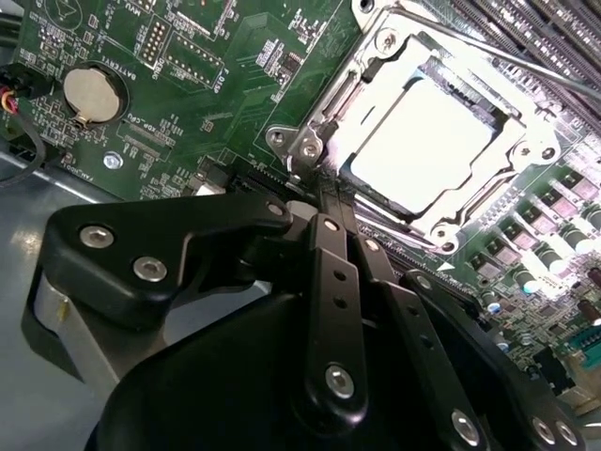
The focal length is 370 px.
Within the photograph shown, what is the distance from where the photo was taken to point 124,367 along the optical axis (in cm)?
6.4

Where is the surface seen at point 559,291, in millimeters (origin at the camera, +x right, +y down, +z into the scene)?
(133, 35, 188)

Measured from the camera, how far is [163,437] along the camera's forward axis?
50 millimetres

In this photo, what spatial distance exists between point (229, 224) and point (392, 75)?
7.9 centimetres

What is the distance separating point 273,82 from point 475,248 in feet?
0.389

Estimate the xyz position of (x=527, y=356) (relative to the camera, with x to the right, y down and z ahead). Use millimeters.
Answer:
(133, 78, 215)

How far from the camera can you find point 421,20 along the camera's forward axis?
122 millimetres

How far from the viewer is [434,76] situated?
130 millimetres

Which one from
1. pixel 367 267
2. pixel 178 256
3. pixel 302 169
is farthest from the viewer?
pixel 302 169

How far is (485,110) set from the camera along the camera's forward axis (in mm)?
138

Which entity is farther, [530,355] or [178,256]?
[530,355]

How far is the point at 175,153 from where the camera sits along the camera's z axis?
15.3 cm

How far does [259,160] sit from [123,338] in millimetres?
99

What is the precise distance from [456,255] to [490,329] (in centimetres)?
5.8

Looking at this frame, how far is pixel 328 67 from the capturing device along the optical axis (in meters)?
0.134

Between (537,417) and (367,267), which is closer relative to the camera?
(537,417)

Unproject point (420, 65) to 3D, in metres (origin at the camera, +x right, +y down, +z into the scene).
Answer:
(0.042, -0.055, 0.128)

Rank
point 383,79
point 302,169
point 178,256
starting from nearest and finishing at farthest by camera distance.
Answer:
point 178,256, point 383,79, point 302,169

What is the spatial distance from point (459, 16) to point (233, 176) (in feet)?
0.314

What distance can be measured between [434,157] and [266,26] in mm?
78

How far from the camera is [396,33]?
12.3cm

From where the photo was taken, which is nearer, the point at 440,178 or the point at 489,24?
the point at 489,24

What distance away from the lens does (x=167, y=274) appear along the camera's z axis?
0.237ft
